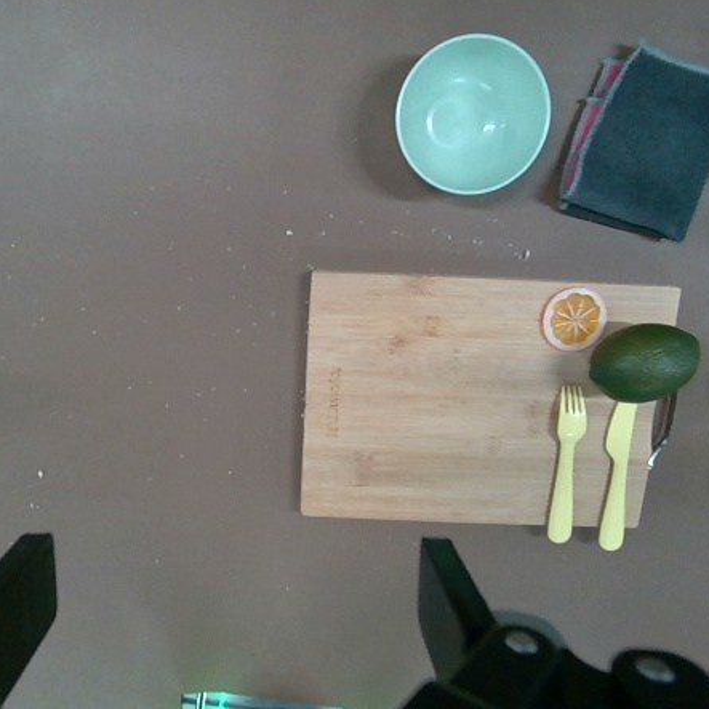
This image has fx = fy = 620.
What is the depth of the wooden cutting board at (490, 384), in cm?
60.2
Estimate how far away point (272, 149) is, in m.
0.538
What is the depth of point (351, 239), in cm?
55.2
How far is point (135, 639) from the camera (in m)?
0.651
